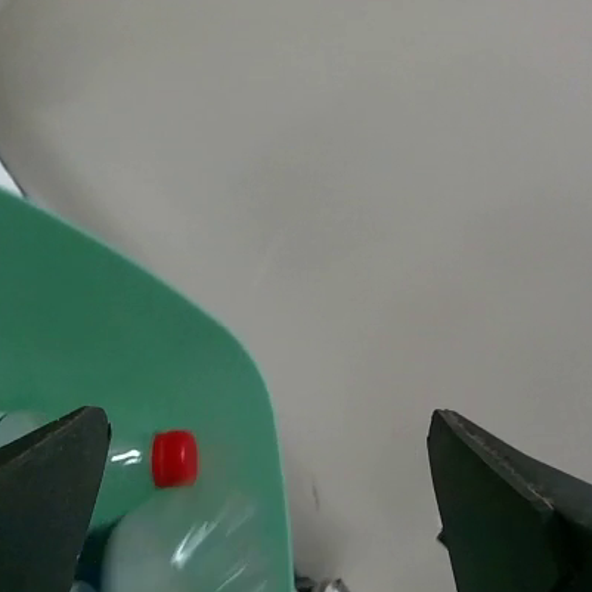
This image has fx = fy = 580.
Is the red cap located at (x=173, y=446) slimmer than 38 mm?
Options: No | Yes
Yes
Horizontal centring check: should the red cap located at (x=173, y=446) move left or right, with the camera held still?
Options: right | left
right
